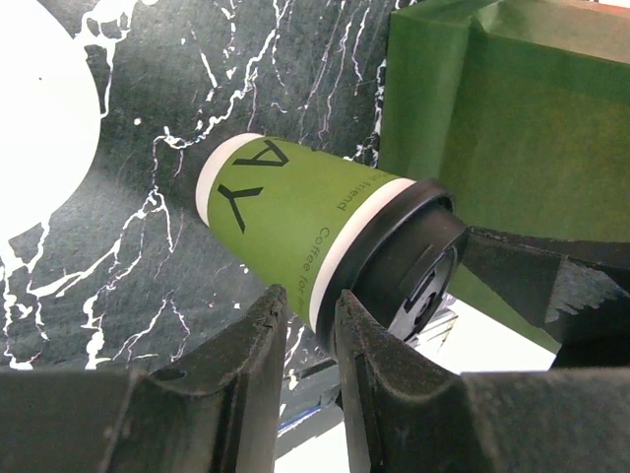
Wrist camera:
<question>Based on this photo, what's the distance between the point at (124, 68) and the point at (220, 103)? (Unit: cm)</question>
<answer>Straight line: 5.0 centimetres.</answer>
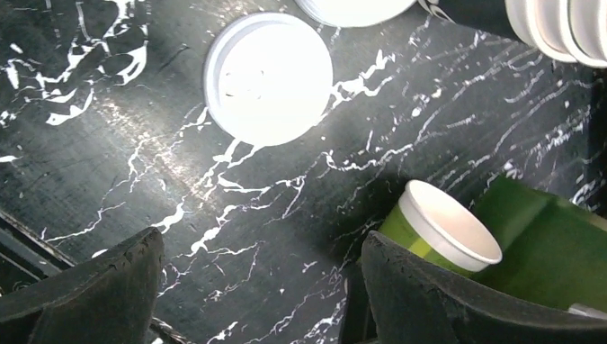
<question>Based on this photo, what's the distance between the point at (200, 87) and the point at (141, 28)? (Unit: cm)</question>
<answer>Straight line: 5.0 centimetres.</answer>
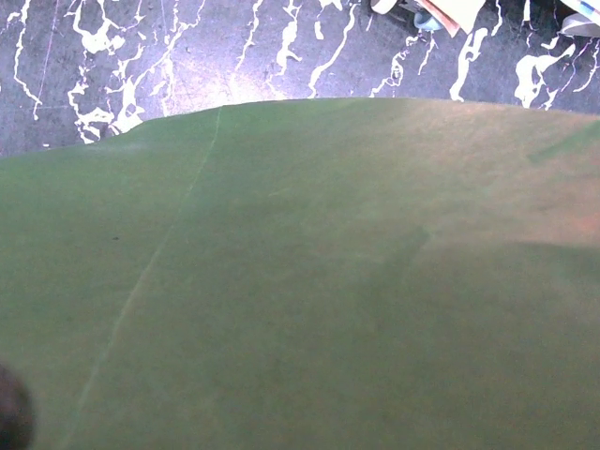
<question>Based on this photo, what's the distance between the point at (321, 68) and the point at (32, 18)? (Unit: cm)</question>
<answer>Straight line: 18.2 centimetres.</answer>
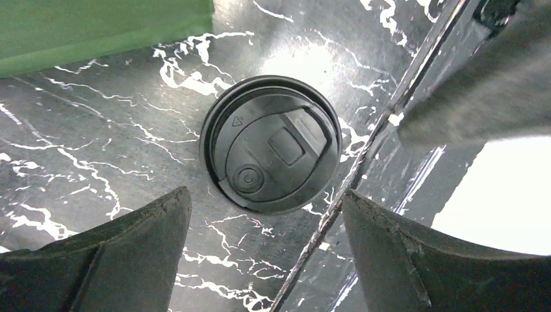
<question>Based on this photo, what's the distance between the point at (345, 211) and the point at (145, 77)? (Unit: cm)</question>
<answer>Straight line: 20.9 centimetres.</answer>
